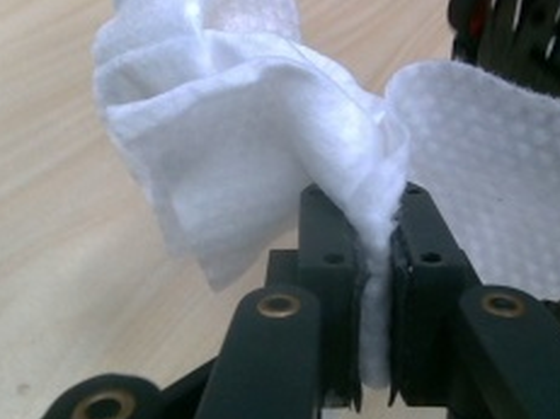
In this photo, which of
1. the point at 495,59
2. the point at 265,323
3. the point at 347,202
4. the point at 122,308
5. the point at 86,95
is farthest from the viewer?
the point at 86,95

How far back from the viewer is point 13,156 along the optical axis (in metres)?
0.210

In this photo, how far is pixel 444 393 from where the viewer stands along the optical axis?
0.263 feet

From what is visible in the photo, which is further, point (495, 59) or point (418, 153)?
point (495, 59)

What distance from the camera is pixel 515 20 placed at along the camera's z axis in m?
0.111

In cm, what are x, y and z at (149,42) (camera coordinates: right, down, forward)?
(-2.6, -3.3, 10.5)

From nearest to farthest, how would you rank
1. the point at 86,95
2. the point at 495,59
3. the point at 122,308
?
the point at 495,59 < the point at 122,308 < the point at 86,95

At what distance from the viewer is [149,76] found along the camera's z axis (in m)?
0.103

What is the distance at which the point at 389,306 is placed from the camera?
86 millimetres

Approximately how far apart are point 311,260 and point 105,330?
0.132 meters

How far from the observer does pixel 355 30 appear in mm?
335

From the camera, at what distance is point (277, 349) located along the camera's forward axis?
0.062m

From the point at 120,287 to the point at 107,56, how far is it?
0.107m

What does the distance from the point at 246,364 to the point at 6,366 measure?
0.468 ft

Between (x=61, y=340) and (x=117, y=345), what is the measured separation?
1.8 centimetres

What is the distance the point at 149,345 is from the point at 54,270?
43 millimetres

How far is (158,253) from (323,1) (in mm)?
216

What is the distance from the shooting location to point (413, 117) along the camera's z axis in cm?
9.7

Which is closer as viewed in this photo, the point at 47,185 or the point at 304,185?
the point at 304,185

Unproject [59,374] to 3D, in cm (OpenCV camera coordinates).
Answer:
(-7.1, 5.3, 17.6)

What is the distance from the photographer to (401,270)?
0.078 meters

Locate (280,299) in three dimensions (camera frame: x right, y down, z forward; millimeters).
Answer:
(0, 12, 72)

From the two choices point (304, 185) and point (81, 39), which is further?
point (81, 39)
